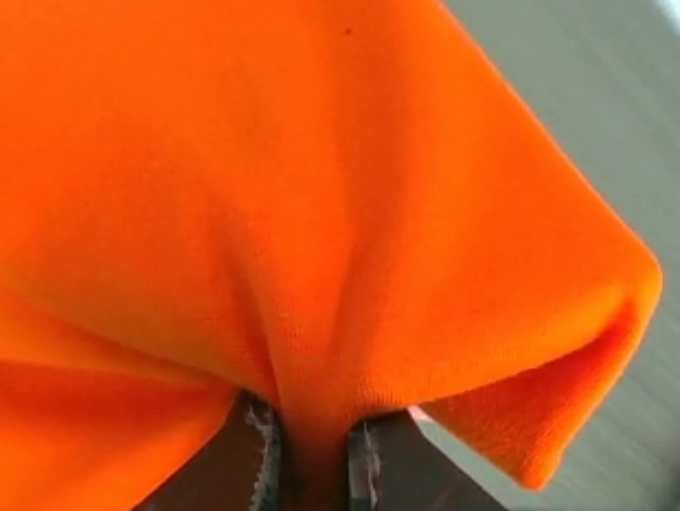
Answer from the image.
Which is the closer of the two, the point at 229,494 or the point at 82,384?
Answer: The point at 229,494.
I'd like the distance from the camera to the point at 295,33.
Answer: The camera is 151 mm from the point at 295,33.
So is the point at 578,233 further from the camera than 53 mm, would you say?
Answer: yes
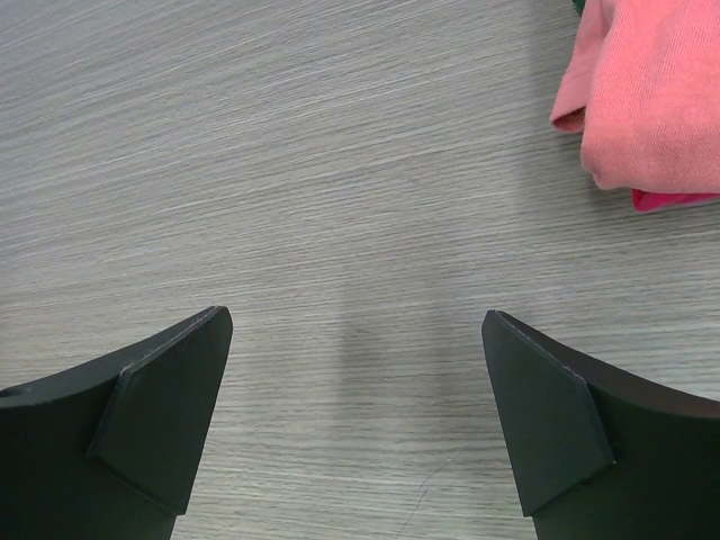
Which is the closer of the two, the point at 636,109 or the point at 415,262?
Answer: The point at 636,109.
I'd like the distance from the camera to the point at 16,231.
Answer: The camera is 357 mm from the point at 16,231.
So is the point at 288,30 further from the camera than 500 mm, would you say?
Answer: no
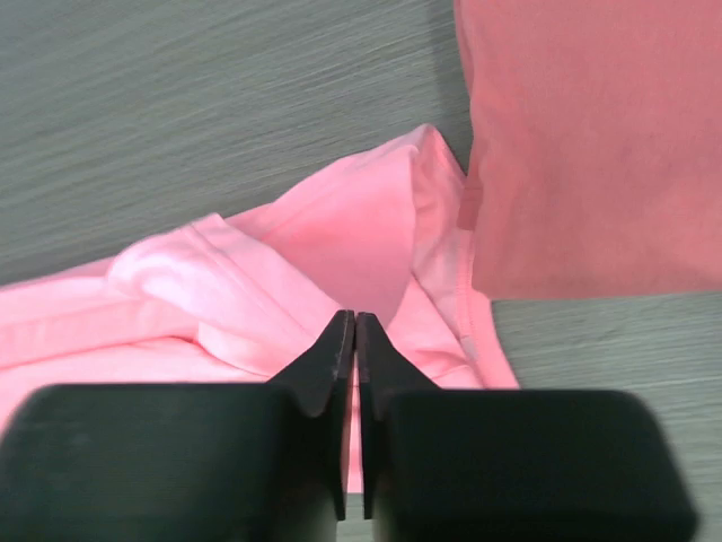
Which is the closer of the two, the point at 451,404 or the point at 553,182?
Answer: The point at 451,404.
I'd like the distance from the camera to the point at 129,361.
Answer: The camera is 358 mm from the point at 129,361.
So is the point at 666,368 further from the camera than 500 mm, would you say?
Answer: no
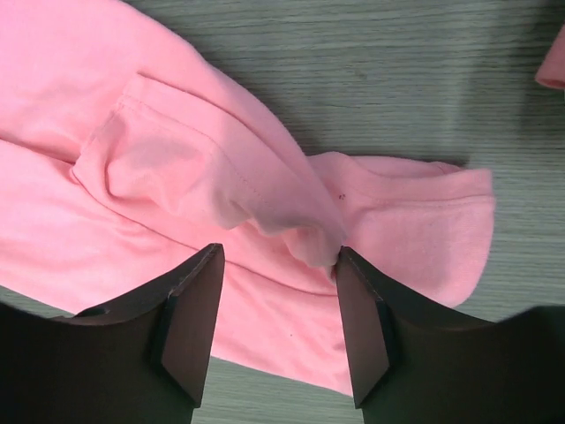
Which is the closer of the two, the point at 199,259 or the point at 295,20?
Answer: The point at 199,259.
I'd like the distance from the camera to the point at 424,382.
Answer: The camera is 61 mm from the point at 424,382.
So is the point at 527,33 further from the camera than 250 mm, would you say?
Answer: no
